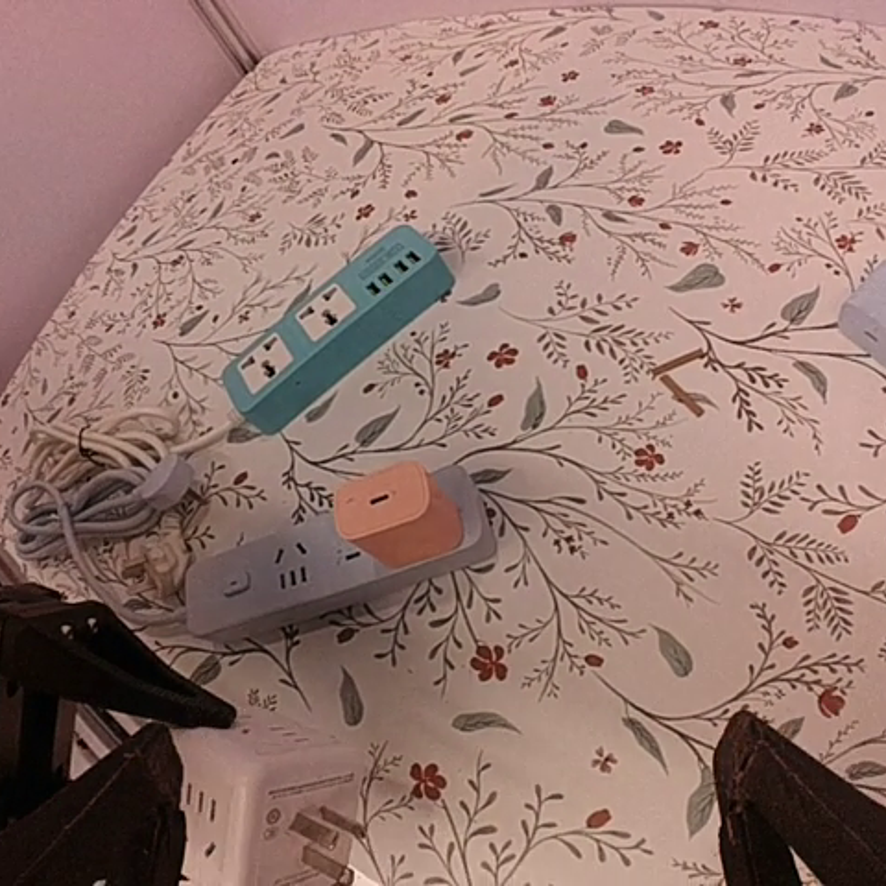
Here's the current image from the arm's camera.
Would rotating the camera to the left push the grey power strip located at x=299, y=573 further from the centre of view? no
Which direction, left or right, would the teal power strip located at x=333, y=331 travel in this view if relocated to the gripper's other side? right
If an ultrasonic sensor beside the lens pinged both, which echo would return first: the pink charger or the teal power strip located at x=333, y=331? the pink charger
